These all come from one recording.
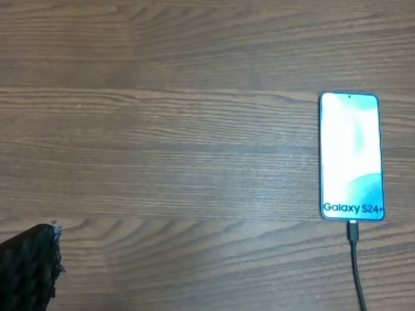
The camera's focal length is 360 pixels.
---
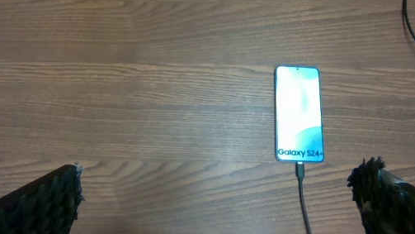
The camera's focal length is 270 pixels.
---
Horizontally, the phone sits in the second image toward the right.
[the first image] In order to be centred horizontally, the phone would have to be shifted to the left.
